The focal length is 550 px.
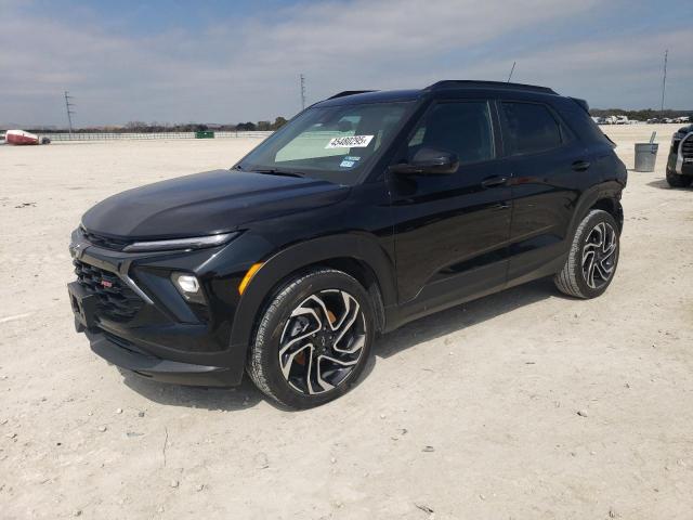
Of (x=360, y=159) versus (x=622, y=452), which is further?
(x=360, y=159)

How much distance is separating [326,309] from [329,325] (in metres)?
0.10

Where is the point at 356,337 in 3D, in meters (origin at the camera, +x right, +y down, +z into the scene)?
(0.06, 0.47, 3.30)

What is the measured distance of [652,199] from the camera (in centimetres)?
1055

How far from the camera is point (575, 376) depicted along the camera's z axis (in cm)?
351

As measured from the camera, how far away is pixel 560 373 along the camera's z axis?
356 cm

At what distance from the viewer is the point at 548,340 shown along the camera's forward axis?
4.06 m

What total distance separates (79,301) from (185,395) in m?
0.84

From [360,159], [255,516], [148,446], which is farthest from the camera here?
[360,159]

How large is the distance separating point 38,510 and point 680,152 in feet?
41.5

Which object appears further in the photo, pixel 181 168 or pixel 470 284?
pixel 181 168

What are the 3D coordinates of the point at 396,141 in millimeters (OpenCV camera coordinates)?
(314, -740, 3406)

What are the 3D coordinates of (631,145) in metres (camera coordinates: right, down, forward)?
(13.94, -5.58, 26.67)

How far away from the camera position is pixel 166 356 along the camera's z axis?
9.27 ft

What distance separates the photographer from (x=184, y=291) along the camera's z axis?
2.70 meters

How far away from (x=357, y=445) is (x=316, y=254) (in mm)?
1032

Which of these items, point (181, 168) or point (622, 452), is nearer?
point (622, 452)

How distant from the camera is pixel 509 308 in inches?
187

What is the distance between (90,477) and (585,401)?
271 cm

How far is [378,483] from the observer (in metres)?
2.55

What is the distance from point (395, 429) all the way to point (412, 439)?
0.40 feet

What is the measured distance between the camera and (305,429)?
9.83 ft

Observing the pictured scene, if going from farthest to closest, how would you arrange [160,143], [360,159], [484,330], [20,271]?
1. [160,143]
2. [20,271]
3. [484,330]
4. [360,159]
